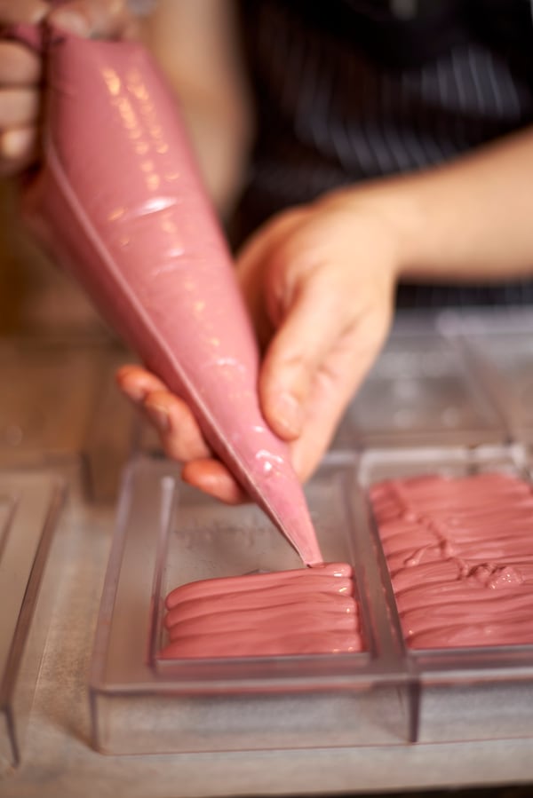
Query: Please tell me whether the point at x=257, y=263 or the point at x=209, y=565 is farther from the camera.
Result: the point at x=257, y=263
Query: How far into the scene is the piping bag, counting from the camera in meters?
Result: 0.47 m
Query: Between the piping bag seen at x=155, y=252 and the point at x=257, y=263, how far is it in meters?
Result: 0.11 m
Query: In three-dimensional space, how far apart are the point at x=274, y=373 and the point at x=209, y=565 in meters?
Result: 0.08 m
